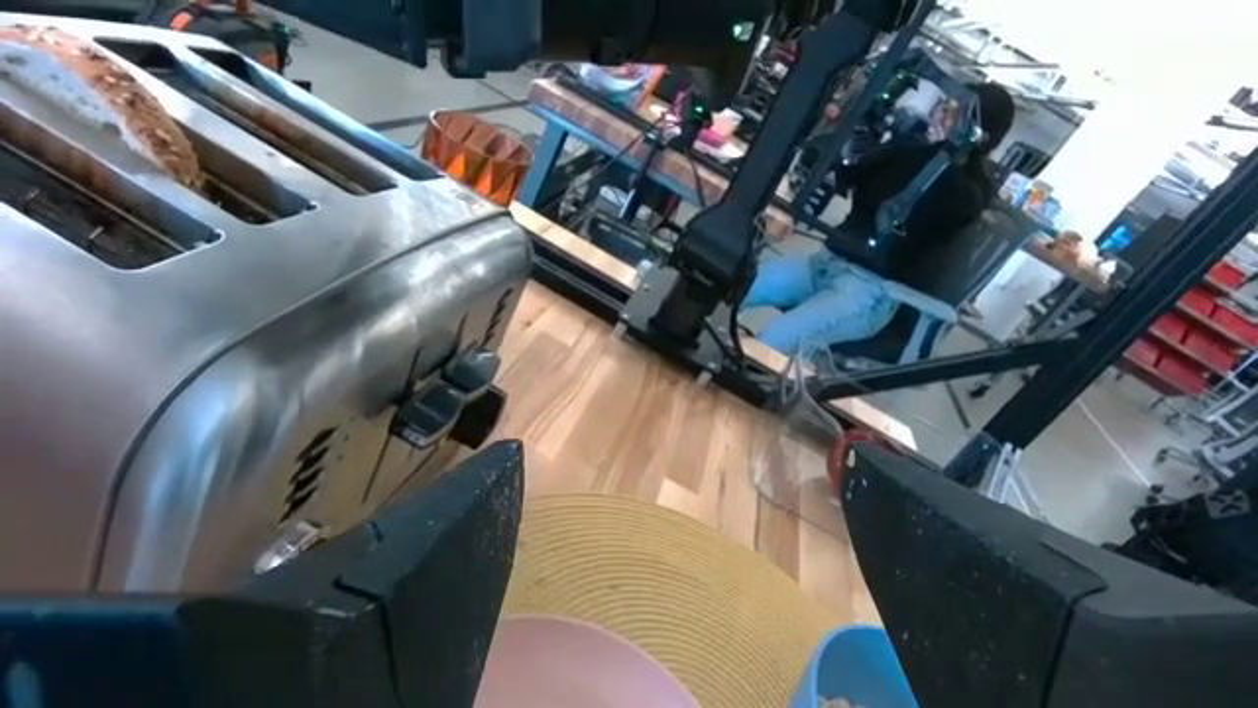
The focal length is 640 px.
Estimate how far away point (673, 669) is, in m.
0.388
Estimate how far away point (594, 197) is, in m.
3.073
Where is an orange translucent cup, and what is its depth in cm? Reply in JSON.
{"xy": [474, 148], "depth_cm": 55.7}
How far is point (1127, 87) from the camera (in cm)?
417.8
